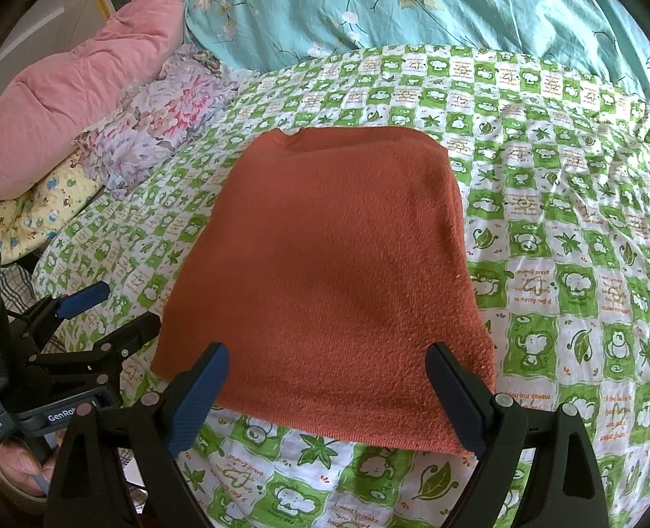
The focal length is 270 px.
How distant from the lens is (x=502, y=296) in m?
0.152

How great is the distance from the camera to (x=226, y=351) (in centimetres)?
10.3

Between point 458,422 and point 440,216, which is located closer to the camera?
point 458,422

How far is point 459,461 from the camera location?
99 mm

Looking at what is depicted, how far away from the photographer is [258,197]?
0.716 ft

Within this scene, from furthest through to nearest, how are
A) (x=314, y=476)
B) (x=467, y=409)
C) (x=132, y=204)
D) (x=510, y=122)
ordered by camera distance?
(x=132, y=204) > (x=510, y=122) > (x=314, y=476) > (x=467, y=409)

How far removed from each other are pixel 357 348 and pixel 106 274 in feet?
1.313

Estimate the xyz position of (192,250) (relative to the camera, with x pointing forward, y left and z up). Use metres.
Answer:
(0.215, 0.119, 0.013)

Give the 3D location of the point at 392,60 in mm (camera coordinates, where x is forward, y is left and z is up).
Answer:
(343, -115, 352)

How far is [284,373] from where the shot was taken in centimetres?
13.8

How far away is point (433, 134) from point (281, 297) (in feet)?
0.883

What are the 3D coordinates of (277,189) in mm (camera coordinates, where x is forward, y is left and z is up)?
(219, 41, 64)

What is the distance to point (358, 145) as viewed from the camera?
0.761 feet

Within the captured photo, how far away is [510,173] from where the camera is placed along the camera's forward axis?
220 millimetres

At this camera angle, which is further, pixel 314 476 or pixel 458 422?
pixel 314 476

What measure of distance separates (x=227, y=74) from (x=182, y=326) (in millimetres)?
632

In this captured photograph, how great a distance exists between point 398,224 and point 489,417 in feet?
0.453

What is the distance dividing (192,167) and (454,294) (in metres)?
0.444

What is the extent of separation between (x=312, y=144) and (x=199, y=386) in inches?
9.87

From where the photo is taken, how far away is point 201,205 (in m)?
0.319

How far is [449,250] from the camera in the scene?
0.499 feet

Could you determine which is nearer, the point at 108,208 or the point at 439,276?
the point at 439,276

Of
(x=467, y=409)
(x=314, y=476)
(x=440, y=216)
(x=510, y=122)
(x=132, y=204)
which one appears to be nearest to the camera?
(x=467, y=409)
